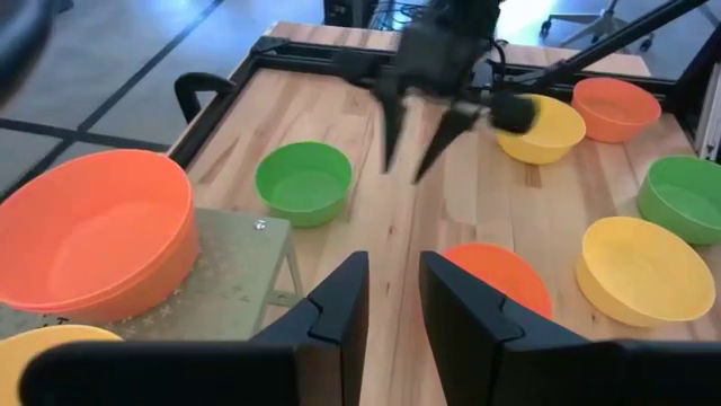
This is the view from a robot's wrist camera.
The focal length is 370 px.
Query: If the yellow bowl at (644,277) must end up exactly halfway across the photo, which way does it travel, left or right?
Result: Left.
Query: In which direction, left or right, would the yellow bowl at (644,277) travel across the frame if it were taken away from the middle?
Result: Right.
